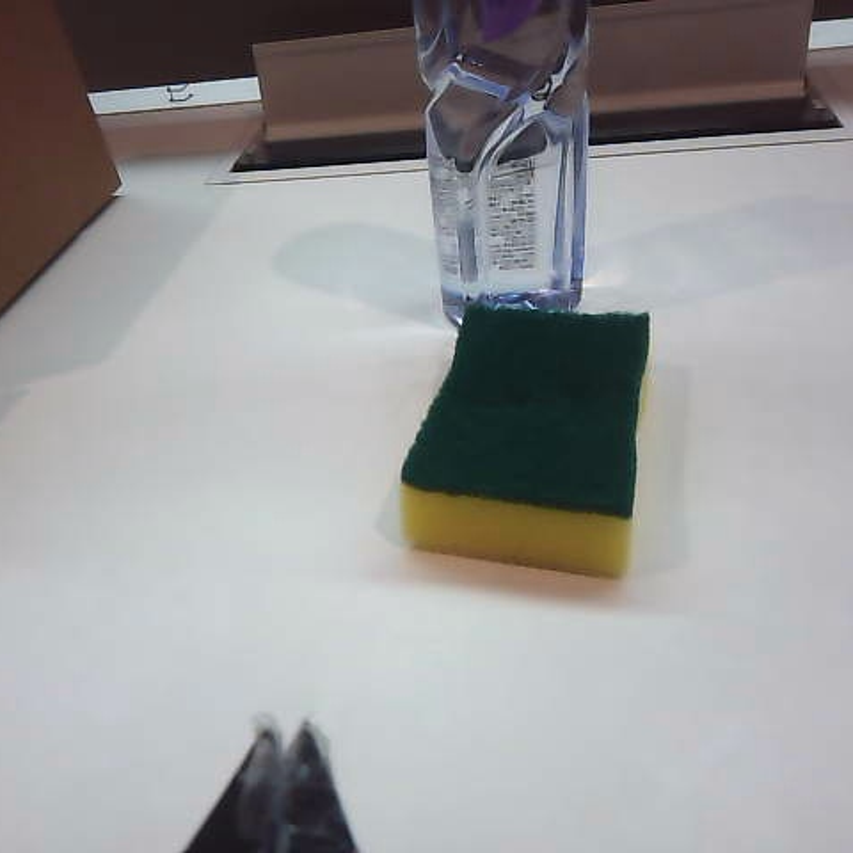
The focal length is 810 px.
In a top-to-bottom list of what's in the photo, would the bottle located at <502, 61> be placed after the sponge located at <521, 466>?

no

Once the picture is rotated 180 degrees, which would have the larger top-origin y pixel value, the sponge located at <521, 466> or the bottle located at <502, 61>?

the bottle

